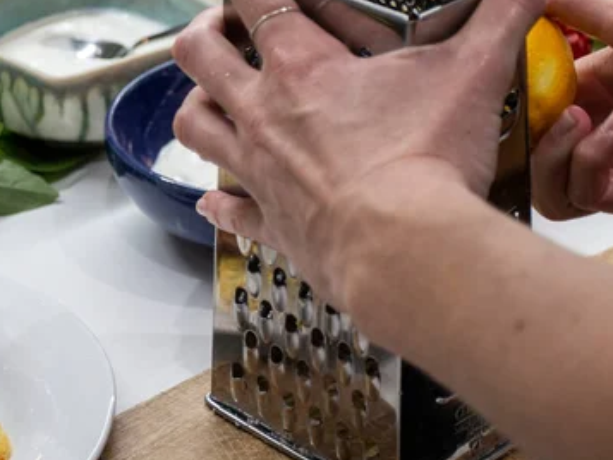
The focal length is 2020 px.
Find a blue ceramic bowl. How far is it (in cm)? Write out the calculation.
Location: (143, 148)
Edge pixels: (138, 78), (172, 234)
Size in pixels = sqrt((172 - 138)^2 + (234 - 78)^2) = 160 px
Real size ≈ 7.6 cm
Distance from the camera = focal length * real size / size in pixels = 2020 * 7.6 / 160 = 96.0 cm
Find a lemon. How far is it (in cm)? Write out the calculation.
Location: (548, 78)
Edge pixels: (536, 143), (550, 21)
Size in pixels = sqrt((550 - 536)^2 + (143 - 21)^2) = 123 px
Real size ≈ 4.8 cm
Distance from the camera = focal length * real size / size in pixels = 2020 * 4.8 / 123 = 78.8 cm
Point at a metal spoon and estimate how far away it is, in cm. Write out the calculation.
Location: (115, 47)
Edge pixels: (78, 52), (186, 26)
Size in pixels = sqrt((186 - 78)^2 + (52 - 26)^2) = 111 px
Real size ≈ 5.8 cm
Distance from the camera = focal length * real size / size in pixels = 2020 * 5.8 / 111 = 105.5 cm
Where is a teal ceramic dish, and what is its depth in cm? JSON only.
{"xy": [35, 88], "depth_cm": 98.4}
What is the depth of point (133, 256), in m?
0.94
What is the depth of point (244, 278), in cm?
81.1
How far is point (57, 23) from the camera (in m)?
1.07
